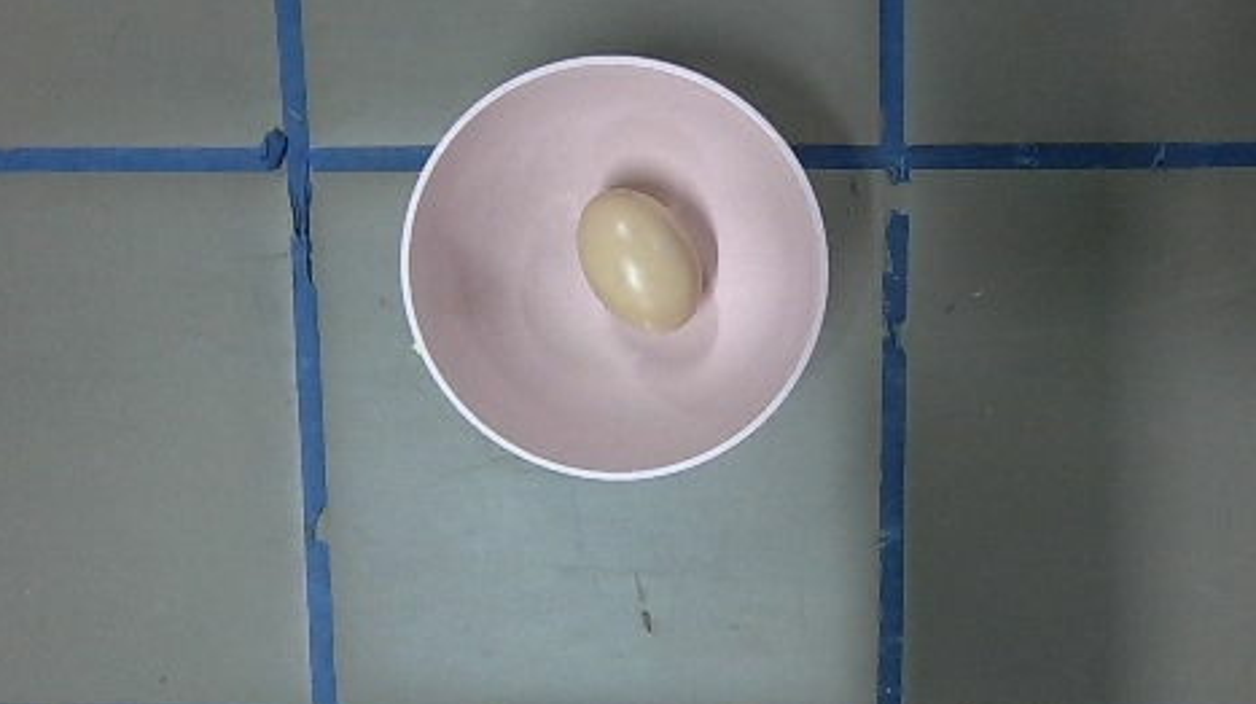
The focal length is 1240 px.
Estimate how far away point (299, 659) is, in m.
0.530
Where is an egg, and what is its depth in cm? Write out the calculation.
Location: (641, 253)
Opposite edges: (588, 206), (694, 312)
Apparent size = √((694 - 588)² + (312 - 206)²) = 150 px
Physical size ≈ 5.6 cm
Distance from the camera = focal length × physical size / apparent size = 1240 × 5.6 / 150 = 46.3 cm
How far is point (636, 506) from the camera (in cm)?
51.8
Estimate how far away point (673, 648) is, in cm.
52.6
